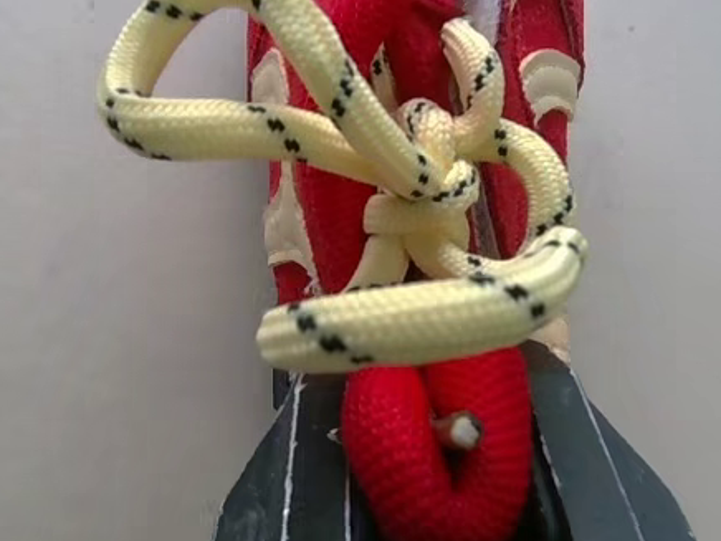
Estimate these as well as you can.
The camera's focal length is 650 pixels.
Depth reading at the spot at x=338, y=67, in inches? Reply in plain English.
The camera is 2.5 inches from the spot at x=338, y=67.
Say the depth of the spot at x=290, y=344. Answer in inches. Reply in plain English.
About 2.3 inches.
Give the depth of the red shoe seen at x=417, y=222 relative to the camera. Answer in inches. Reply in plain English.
That's 2.9 inches.
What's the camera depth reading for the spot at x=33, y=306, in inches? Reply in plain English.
The spot at x=33, y=306 sits about 4.4 inches away.
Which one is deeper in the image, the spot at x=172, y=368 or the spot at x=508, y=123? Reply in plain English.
The more distant is the spot at x=172, y=368.
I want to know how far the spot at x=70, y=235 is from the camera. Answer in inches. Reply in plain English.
4.6 inches or so.
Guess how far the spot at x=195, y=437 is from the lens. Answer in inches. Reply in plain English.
Close to 4.3 inches.
